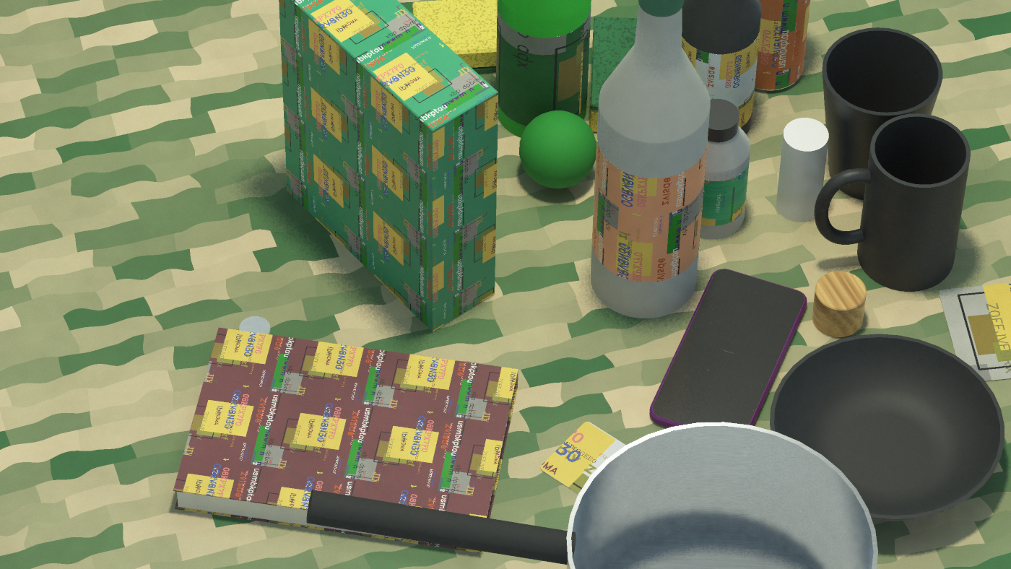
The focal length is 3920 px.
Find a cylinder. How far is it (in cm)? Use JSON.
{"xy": [801, 168], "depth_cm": 279.9}
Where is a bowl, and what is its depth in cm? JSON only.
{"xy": [894, 422], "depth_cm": 272.0}
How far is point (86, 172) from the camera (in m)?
2.864
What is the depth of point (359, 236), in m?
2.790
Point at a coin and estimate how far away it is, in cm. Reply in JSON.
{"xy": [255, 325], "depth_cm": 277.1}
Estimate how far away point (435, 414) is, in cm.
269.7
